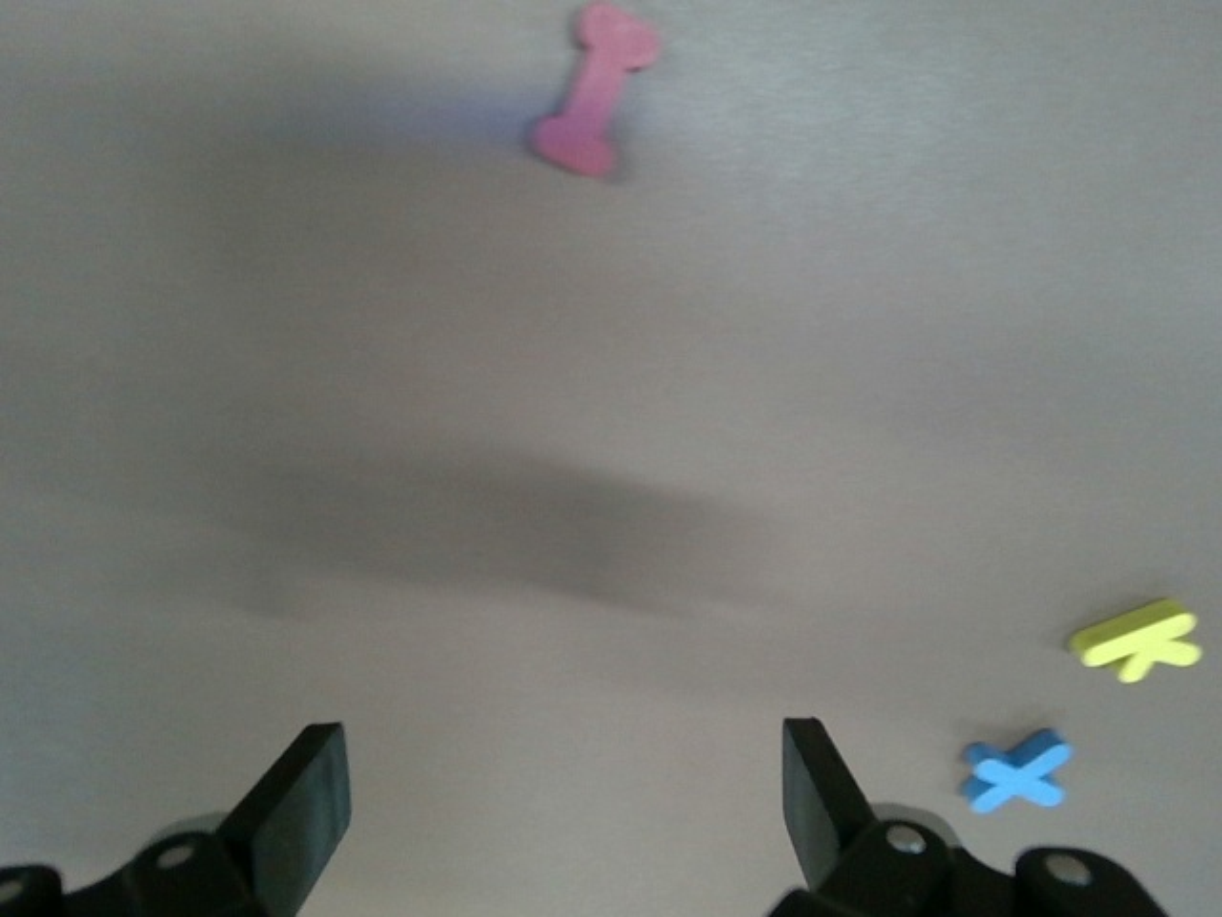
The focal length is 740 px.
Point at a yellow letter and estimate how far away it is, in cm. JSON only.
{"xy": [1137, 640], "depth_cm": 22.3}
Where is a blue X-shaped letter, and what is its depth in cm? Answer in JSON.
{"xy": [1016, 770], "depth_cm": 24.3}
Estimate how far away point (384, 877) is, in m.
0.257
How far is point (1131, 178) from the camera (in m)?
0.172
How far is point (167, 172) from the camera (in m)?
0.159
